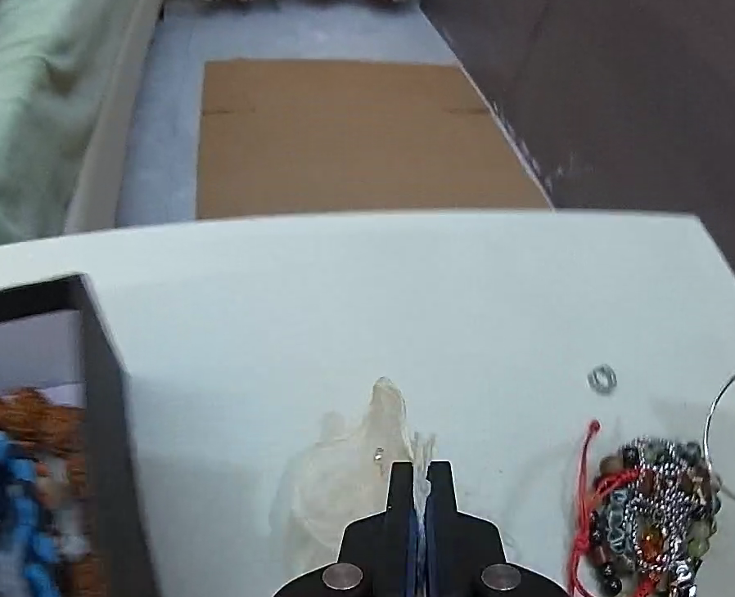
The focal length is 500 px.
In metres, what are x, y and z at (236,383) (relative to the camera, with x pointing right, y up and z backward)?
(-0.048, -0.030, -0.179)

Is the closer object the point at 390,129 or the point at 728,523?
the point at 728,523

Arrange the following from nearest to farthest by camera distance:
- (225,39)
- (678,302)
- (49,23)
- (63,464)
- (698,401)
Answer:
(63,464) < (698,401) < (678,302) < (49,23) < (225,39)

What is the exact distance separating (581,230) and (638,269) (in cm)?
4.0

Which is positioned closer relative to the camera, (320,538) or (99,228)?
(320,538)

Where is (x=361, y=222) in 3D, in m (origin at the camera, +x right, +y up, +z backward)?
(-0.003, 0.036, -0.237)

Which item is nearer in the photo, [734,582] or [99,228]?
[734,582]

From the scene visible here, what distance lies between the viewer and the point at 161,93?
101.8cm

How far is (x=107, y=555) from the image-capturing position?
9.0cm

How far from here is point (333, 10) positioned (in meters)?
1.397

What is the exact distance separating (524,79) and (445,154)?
0.269 metres

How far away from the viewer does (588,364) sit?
21.0 centimetres

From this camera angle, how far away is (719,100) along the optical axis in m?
0.557

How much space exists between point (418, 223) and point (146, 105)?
38.85 inches

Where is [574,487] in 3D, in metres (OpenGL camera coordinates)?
(0.080, -0.073, -0.175)

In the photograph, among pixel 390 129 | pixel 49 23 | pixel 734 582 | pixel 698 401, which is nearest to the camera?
pixel 734 582

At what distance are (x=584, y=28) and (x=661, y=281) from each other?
797mm

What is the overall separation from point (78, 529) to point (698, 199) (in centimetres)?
79.5

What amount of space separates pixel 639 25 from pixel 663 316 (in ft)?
2.345

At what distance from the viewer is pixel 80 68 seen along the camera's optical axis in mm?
449

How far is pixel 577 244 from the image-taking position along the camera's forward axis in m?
0.255

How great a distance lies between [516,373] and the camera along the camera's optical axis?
0.662ft

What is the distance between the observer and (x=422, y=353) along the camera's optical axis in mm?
200
